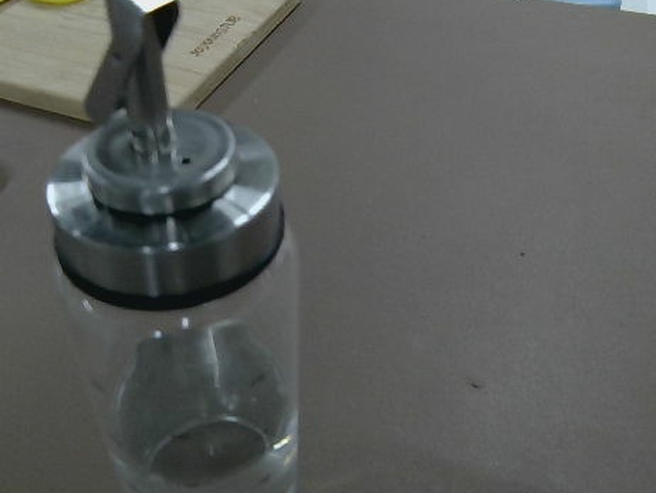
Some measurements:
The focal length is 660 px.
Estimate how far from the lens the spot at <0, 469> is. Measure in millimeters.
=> around 264 millimeters
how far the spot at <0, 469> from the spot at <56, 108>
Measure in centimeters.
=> around 26.9 centimeters
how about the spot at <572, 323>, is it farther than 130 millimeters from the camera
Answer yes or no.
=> yes
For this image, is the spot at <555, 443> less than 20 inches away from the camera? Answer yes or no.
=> yes
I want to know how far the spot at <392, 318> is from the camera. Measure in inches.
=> around 13.0 inches
